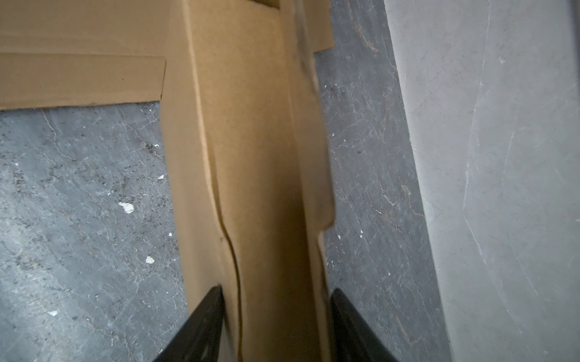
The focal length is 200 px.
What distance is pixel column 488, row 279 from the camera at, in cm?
42.3 centimeters
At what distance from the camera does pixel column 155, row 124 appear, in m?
0.207 meters
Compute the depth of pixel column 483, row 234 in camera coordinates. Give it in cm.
41.1 centimeters
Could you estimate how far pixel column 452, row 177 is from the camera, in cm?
42.7 centimeters
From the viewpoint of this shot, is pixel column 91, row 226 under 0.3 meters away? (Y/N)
Y
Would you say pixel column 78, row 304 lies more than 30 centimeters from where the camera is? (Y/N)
N
